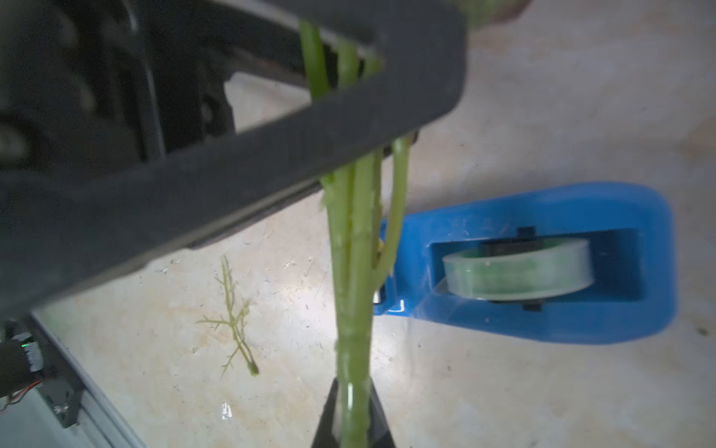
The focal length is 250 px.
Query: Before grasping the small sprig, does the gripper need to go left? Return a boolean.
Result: true
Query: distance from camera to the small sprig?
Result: 21.6 cm
